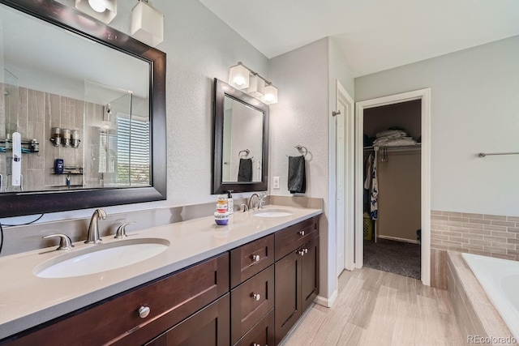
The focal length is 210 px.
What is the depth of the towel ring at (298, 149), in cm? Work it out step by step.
Endpoints: (286, 154), (306, 155)
Actual size ≈ 20.1 cm
Size in pixels = √((306 - 286)² + (155 - 154)²) = 20 px
Depth = focal length · actual size / size in pixels = 210 · 20.1 / 20 = 211.1 cm
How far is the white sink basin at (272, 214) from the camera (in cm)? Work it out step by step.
Endpoints: (254, 213), (292, 213)
Actual size ≈ 33.7 cm
Size in pixels = 292 - 254 = 38 px
Depth = focal length · actual size / size in pixels = 210 · 33.7 / 38 = 186.2 cm
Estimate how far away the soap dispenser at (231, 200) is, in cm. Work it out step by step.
Endpoints: (230, 190), (231, 214)
Actual size ≈ 17.6 cm
Size in pixels = √((231 - 230)² + (214 - 190)²) = 24 px
Depth = focal length · actual size / size in pixels = 210 · 17.6 / 24 = 154.0 cm
